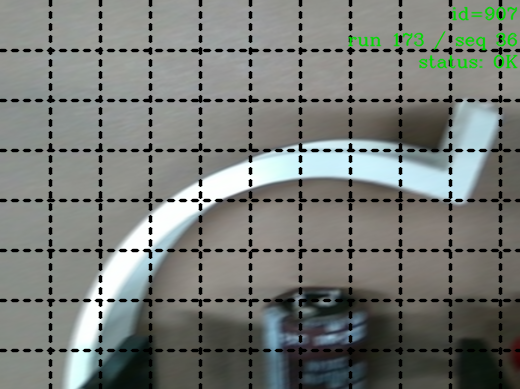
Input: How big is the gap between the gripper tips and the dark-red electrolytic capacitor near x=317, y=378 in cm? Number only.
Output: 2.8
